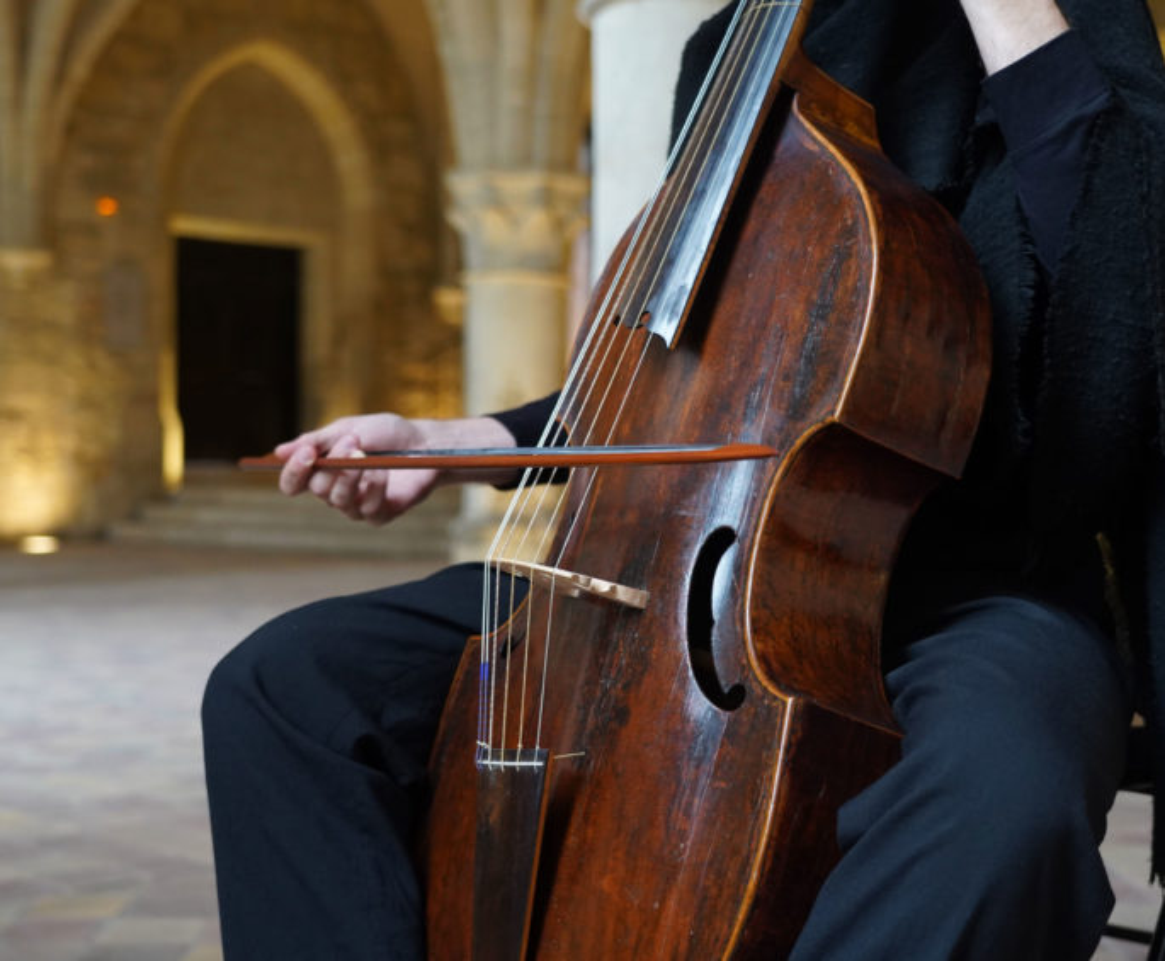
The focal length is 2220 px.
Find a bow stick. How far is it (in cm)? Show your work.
Position in the image: (534, 454)
Edges: (238, 465), (774, 454)
Size in pixels = √((774 − 238)² + (465 − 454)²) = 536 px
Physical size ≈ 40.7 cm
Distance from the camera = focal length × physical size ÷ size in pixels = 2220 × 40.7 ÷ 536 = 168.6 cm
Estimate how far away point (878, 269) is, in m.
1.67
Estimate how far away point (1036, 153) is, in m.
1.83
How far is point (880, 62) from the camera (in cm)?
204.3
